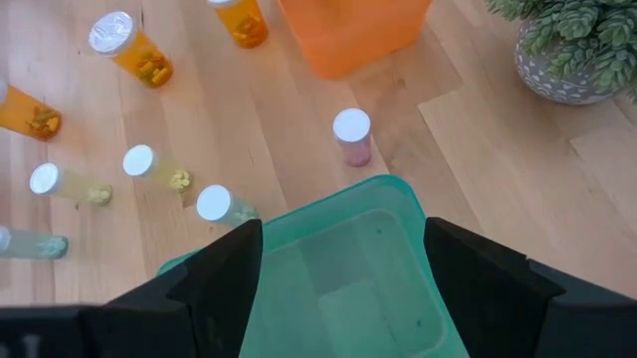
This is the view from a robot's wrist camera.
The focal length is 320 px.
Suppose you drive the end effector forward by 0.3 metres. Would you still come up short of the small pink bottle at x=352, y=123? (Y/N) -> N
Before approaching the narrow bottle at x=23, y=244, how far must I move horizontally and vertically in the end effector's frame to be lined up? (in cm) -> 26.3 centimetres to the left and 9.3 centimetres down
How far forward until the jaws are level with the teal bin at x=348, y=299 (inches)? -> about 4.3 inches
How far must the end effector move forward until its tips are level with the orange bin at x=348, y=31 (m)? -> about 0.183 metres
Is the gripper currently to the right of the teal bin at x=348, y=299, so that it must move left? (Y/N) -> N
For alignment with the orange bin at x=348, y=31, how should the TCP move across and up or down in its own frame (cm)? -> 1.4 centimetres to the right and 7.6 centimetres up
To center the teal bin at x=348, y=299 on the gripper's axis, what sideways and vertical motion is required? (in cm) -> 1.4 centimetres to the right and 12.3 centimetres down
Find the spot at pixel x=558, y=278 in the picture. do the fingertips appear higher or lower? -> higher
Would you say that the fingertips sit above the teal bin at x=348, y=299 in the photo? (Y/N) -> Y
